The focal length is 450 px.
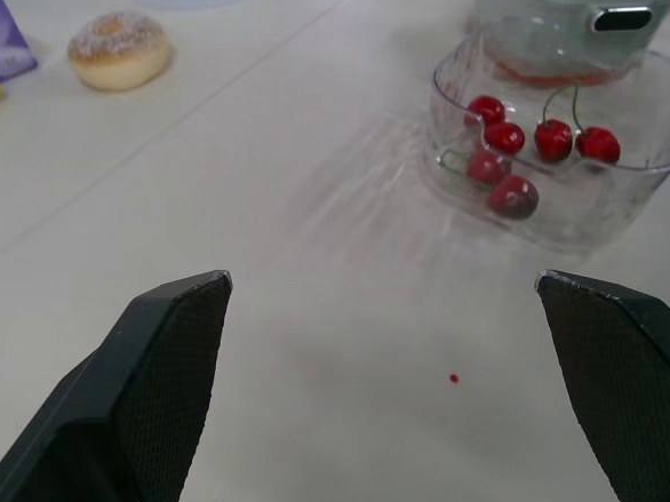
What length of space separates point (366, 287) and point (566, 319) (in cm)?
17.1

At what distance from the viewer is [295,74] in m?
0.41

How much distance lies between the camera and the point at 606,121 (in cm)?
37.2

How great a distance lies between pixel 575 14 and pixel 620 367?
0.38 m

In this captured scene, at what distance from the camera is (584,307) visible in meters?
0.08

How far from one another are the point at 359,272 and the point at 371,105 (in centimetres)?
17.6

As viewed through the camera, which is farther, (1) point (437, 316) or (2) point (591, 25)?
(2) point (591, 25)

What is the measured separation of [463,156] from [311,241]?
12.4 cm

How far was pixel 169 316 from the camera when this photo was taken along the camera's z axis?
2.82 inches

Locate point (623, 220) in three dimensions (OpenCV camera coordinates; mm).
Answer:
(191, -20, 291)

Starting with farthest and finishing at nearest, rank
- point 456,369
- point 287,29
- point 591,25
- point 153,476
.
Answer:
1. point 287,29
2. point 591,25
3. point 456,369
4. point 153,476

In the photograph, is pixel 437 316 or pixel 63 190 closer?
pixel 437 316

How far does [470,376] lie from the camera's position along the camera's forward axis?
0.725 feet

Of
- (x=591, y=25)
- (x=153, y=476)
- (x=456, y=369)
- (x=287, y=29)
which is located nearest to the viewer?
(x=153, y=476)

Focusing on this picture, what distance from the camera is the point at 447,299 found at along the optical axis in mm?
255

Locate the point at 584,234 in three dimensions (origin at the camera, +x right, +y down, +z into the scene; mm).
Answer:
(164, -10, 290)

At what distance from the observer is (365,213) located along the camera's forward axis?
0.976ft

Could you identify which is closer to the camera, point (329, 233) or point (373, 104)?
point (329, 233)

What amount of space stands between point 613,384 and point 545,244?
230 mm

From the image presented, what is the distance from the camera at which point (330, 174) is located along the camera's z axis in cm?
32.1

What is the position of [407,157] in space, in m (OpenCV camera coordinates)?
(0.054, -0.070, 0.335)

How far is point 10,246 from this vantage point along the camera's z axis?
0.892 feet

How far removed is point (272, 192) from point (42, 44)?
311mm
